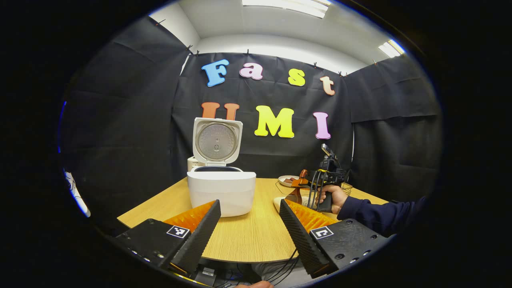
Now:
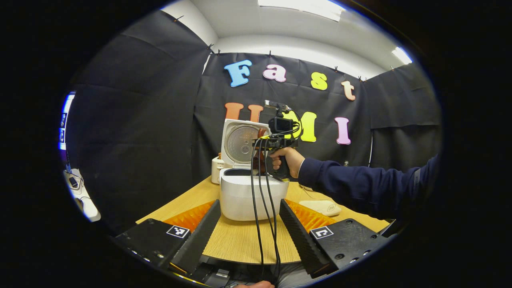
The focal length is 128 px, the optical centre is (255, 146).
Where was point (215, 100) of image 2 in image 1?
[192, 100]
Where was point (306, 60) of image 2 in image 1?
[284, 57]
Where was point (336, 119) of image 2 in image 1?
[314, 114]
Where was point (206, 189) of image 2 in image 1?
[182, 187]
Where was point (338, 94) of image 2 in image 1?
[317, 89]
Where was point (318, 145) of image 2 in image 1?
[296, 140]
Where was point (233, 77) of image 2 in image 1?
[210, 77]
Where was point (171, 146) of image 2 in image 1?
[151, 148]
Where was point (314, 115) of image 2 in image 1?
[291, 111]
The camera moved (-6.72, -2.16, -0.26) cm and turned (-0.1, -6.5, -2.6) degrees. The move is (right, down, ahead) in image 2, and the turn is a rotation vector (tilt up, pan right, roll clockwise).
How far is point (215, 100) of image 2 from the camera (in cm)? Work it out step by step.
In image 1: (192, 100)
Lens distortion: too large to triangulate
Depth by eye ≈ 98.2 cm
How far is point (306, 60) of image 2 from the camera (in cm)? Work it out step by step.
In image 1: (284, 57)
Lens distortion: too large to triangulate
Depth by eye ≈ 97.0 cm
